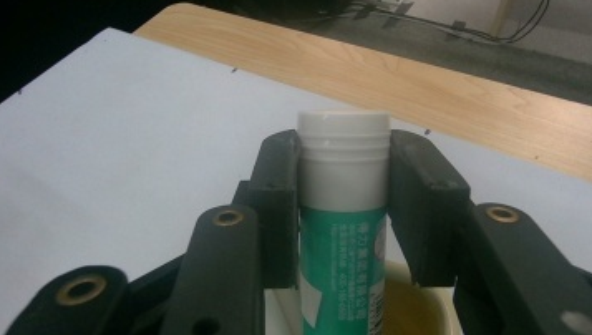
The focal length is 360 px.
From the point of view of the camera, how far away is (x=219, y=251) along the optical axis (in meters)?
0.06

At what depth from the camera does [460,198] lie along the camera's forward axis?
0.244ft

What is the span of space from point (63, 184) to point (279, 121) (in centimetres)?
18.8

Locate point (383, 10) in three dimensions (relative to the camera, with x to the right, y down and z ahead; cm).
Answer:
(38.6, -68.7, 154.8)

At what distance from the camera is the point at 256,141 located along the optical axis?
308mm

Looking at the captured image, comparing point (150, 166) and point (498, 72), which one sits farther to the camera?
point (498, 72)

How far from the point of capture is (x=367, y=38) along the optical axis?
1447 mm

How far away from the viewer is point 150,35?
0.46 meters

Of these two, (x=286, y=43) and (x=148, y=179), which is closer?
(x=148, y=179)

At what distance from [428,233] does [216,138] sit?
0.862ft

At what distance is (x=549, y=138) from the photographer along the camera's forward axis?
0.29 metres

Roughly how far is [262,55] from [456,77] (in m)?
0.21

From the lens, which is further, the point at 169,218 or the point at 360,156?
the point at 169,218

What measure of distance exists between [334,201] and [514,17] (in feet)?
5.55

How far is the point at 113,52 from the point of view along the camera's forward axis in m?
0.42

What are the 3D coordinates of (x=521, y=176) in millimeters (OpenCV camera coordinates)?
(162, 7, 249)

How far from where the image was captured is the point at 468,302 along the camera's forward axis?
0.236 feet
